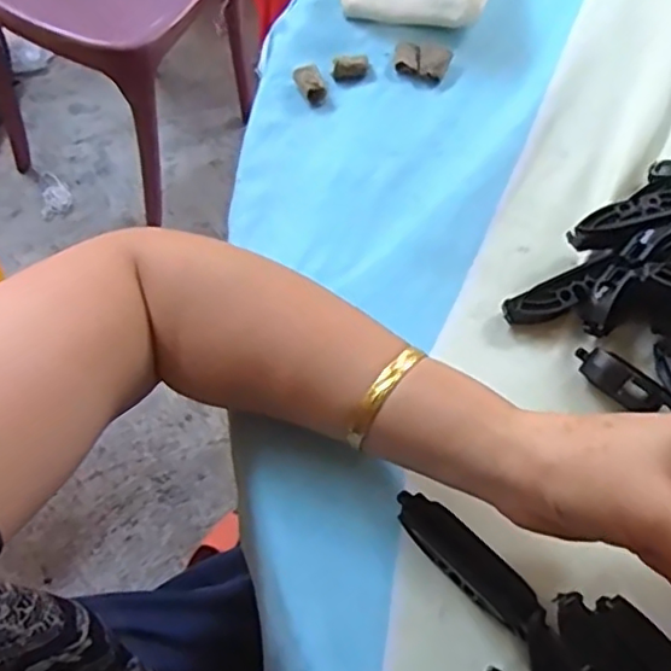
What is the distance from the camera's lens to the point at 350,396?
0.307 meters

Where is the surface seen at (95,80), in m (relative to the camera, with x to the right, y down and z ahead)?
(-0.585, -0.623, 1.730)

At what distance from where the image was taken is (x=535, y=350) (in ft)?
1.278

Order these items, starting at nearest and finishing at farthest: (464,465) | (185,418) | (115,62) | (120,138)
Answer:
(464,465), (115,62), (185,418), (120,138)

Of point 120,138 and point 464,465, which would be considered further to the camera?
point 120,138

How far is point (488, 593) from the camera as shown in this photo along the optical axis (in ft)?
1.016

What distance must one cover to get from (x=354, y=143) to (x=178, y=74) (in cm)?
153.5

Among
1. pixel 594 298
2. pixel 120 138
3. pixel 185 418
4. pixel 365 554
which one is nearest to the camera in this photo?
pixel 365 554

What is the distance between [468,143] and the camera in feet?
1.509

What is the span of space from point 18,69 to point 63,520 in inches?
44.49

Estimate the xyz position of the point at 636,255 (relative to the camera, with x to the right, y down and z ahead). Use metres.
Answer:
(0.160, -0.043, 0.382)

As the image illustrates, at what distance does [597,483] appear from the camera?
262 mm

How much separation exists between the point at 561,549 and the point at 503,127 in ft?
0.888

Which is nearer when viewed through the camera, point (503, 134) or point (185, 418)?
point (503, 134)

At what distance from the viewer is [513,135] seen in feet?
1.517

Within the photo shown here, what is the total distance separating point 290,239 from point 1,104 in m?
1.532

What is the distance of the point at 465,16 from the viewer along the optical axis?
1.645ft

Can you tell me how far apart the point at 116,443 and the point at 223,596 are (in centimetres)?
82.9

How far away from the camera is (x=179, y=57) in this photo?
5.872 ft

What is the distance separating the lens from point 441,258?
414mm

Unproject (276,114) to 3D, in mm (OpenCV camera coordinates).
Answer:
(-39, -146, 470)

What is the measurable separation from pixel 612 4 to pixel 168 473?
961mm

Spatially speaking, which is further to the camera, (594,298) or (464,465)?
(594,298)
